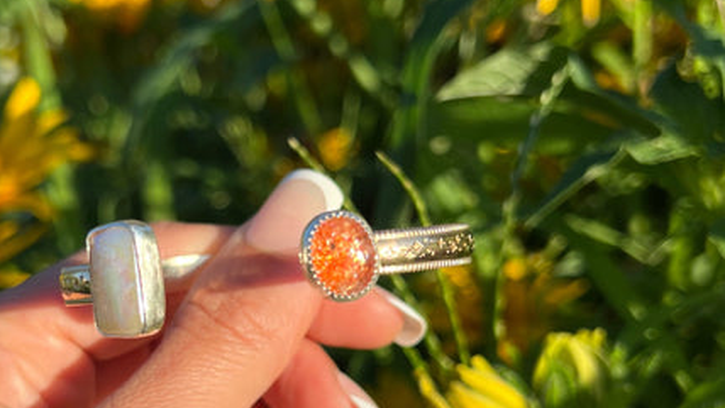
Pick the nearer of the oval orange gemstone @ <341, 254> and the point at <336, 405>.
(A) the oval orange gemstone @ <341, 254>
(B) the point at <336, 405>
A
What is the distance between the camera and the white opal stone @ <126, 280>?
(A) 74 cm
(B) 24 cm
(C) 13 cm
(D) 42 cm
B
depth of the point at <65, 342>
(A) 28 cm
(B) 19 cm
A
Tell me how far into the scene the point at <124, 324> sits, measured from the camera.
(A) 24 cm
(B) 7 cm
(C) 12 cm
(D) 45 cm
A
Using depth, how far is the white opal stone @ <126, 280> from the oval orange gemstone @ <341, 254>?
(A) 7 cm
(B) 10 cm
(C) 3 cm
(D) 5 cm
C
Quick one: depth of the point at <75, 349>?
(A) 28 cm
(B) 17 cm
A
